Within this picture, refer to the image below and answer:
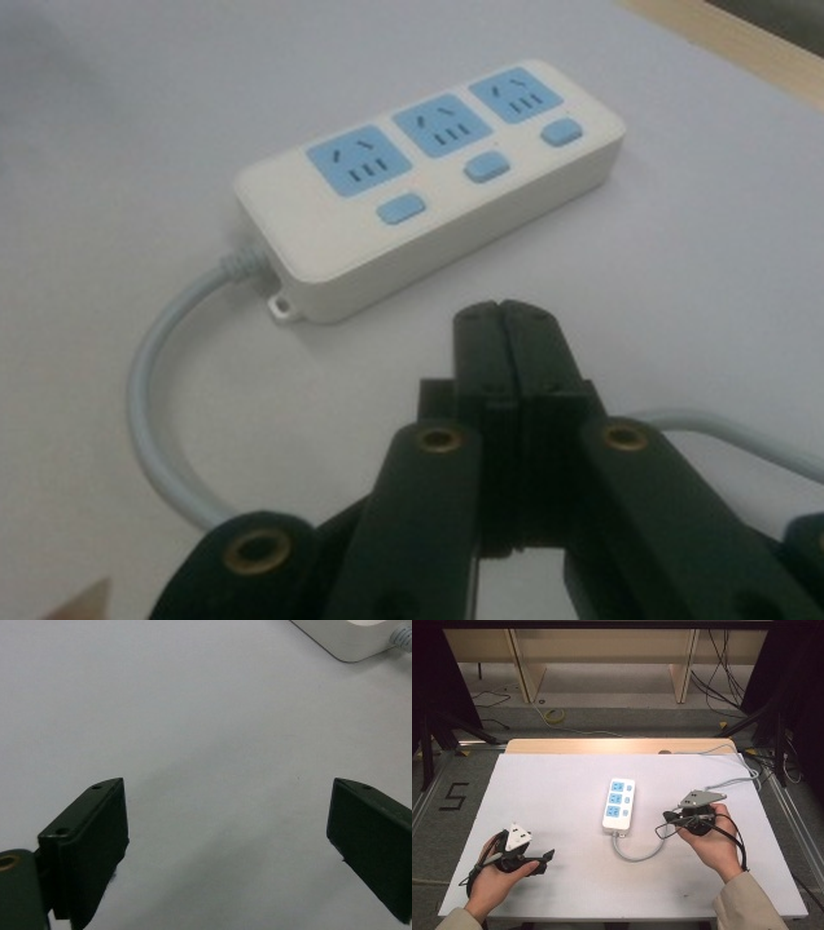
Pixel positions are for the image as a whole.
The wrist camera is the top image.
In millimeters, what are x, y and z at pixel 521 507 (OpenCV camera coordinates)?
(16, 29, 80)

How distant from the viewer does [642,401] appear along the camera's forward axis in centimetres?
20.6

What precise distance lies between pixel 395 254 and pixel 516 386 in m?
0.13

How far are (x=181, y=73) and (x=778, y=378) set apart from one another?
331 mm

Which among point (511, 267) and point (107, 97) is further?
point (107, 97)

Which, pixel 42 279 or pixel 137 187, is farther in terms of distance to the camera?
pixel 137 187

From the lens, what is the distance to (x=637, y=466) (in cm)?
6.5

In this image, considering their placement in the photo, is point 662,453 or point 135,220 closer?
point 662,453

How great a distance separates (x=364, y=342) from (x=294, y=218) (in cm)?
5.4

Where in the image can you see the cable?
(144,422)

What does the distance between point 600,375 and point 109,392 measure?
0.600ft

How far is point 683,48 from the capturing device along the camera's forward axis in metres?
0.34

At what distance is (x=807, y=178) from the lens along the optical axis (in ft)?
0.89

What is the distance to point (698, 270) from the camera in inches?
9.45

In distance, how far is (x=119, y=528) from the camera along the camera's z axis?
18.3 centimetres

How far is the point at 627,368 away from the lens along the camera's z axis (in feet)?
0.70

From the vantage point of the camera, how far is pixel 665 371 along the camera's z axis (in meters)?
0.21

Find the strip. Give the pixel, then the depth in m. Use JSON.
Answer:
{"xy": [434, 205], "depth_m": 0.221}

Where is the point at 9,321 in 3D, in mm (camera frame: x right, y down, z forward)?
(-156, 5, 228)
